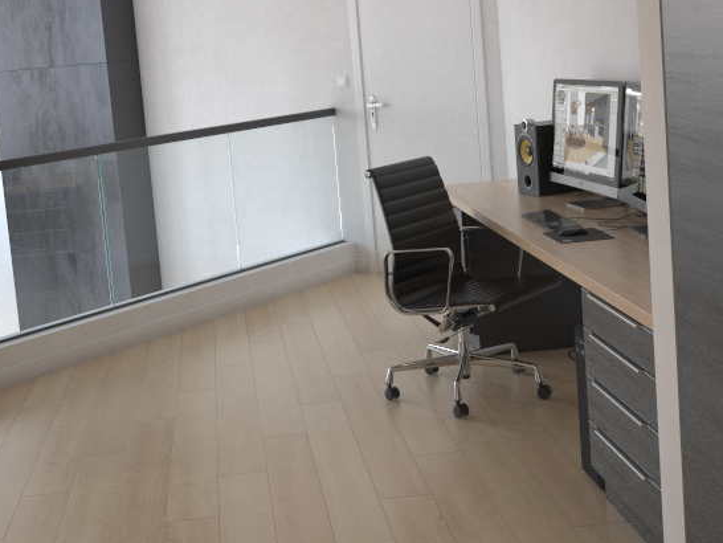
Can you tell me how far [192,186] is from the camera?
674cm

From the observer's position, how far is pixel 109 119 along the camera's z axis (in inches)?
339

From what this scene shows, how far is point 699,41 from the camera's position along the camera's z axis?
2.68 m

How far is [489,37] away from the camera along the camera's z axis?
6.89 meters

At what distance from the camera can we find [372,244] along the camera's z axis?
7.72m

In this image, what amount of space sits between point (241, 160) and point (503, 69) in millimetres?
1643

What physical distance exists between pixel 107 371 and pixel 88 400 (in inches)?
18.9

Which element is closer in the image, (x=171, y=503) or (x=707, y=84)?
(x=707, y=84)

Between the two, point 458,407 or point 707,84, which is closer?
point 707,84

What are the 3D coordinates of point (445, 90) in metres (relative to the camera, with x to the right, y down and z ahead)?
(0.51, -1.10, 7.15)

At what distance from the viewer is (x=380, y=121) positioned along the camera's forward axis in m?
7.49

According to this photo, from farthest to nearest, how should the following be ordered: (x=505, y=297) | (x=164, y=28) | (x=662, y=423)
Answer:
(x=164, y=28) → (x=505, y=297) → (x=662, y=423)

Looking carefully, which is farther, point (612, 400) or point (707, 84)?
point (612, 400)

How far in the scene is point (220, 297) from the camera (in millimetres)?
6855

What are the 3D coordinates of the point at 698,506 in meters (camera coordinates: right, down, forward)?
(0.83, 0.58, 3.04)

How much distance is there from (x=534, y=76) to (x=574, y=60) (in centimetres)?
70

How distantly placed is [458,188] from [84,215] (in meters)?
1.97

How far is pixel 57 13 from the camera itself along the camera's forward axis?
874 cm

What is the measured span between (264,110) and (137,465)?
4035mm

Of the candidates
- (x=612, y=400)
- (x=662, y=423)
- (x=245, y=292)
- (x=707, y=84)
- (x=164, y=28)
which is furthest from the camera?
(x=164, y=28)

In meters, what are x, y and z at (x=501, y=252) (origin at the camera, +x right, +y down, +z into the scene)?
(0.65, -0.09, 5.57)

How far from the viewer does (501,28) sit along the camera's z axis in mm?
6787

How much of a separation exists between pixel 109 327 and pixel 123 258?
41cm
